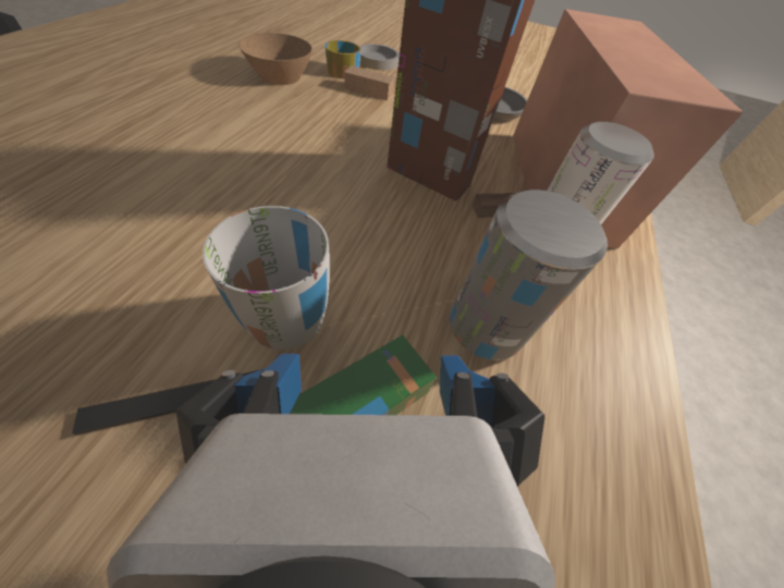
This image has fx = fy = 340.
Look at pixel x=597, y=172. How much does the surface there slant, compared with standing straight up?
0°.
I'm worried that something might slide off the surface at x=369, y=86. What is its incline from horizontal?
90°.
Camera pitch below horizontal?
53°.
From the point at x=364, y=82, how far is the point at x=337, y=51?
10.6cm.
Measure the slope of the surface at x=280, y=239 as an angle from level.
87°.
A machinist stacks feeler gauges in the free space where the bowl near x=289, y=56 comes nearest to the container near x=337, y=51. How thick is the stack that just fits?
2.4cm.
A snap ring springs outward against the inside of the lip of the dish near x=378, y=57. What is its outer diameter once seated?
6.6cm.
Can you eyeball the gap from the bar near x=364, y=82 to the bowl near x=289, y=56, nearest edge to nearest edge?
5.4cm.
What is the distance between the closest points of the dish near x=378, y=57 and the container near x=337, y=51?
2.1cm.
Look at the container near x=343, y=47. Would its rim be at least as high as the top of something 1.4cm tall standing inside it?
Yes.
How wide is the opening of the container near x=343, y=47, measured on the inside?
5.2cm.
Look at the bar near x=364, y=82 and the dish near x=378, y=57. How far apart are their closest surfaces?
7.0cm.
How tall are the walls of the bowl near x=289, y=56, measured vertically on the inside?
3.8cm.
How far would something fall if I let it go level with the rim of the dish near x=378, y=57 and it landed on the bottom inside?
1.1cm.
